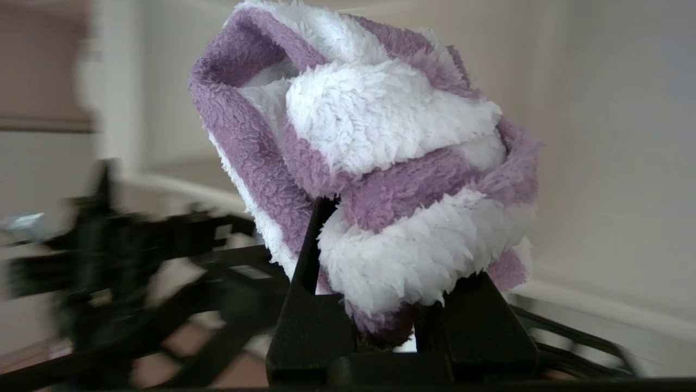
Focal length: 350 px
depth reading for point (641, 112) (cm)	29
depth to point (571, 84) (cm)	32
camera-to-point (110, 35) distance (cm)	71
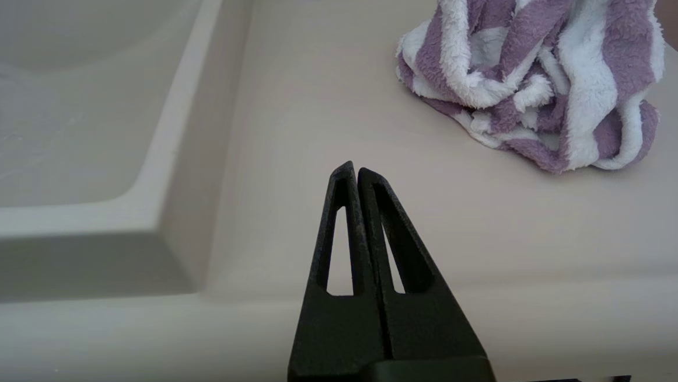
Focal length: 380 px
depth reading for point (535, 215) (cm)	21
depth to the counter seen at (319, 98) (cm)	28
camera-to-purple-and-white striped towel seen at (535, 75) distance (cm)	22
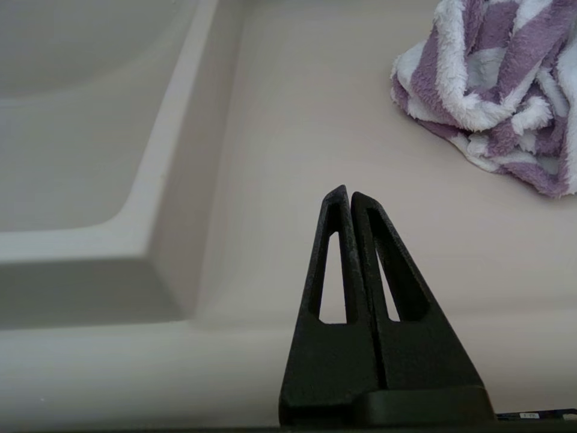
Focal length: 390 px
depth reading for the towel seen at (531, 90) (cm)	21
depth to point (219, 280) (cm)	21
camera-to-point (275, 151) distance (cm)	27
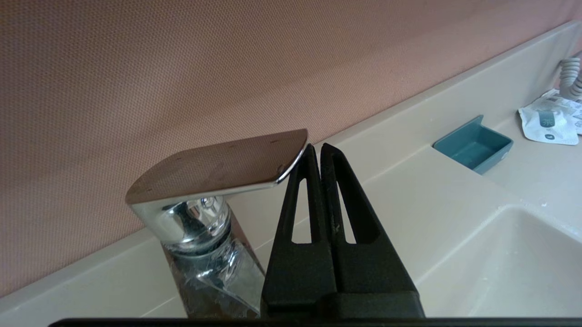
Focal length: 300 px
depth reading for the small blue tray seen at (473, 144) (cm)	45
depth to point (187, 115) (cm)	23
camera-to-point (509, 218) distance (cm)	31
